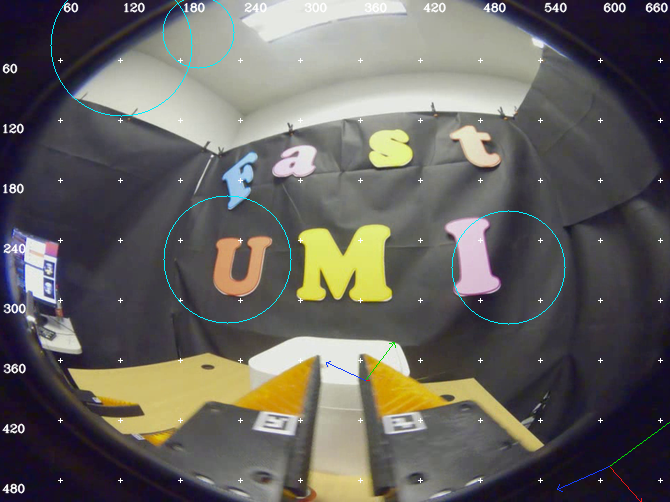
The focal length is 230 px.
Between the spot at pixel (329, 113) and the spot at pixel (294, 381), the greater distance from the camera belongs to the spot at pixel (329, 113).
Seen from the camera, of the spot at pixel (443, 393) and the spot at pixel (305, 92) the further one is the spot at pixel (305, 92).
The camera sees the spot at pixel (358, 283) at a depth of seventy-seven centimetres.
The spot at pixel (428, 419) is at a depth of six centimetres.
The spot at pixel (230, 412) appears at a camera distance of six centimetres.
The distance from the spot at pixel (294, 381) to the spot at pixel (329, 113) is one hundred ninety-two centimetres.
